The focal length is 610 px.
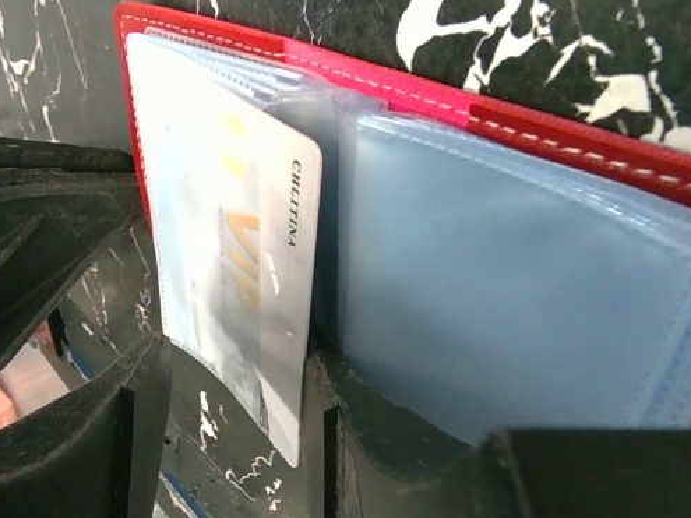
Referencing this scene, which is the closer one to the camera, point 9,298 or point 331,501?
point 331,501

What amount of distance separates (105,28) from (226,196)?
0.246 feet

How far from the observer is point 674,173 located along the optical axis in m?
0.08

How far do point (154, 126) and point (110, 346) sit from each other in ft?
0.60

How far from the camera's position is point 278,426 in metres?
0.16

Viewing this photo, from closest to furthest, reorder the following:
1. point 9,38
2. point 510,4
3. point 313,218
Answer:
1. point 510,4
2. point 313,218
3. point 9,38

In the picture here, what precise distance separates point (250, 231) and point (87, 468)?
0.220ft

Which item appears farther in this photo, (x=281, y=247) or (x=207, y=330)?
(x=207, y=330)

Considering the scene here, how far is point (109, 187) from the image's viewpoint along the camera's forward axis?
0.17m

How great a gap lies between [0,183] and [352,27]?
9.8 cm

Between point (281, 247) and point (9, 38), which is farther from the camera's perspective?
point (9, 38)

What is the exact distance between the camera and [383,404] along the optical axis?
0.319 feet

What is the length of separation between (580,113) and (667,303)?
0.090 feet

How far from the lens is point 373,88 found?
108 mm

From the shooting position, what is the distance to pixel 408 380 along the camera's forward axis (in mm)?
122

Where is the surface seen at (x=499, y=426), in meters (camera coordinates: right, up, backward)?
(0.026, -0.029, -0.109)

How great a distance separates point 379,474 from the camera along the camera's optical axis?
6.1 centimetres

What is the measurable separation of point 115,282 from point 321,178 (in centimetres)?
16.4

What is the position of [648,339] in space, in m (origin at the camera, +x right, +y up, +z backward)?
(0.039, -0.011, -0.084)

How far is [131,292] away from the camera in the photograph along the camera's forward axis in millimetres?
239

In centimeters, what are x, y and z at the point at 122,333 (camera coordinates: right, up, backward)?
(-10.5, -3.5, -27.2)

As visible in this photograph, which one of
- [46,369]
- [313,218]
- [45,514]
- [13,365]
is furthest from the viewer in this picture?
[13,365]

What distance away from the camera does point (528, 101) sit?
9.1 centimetres
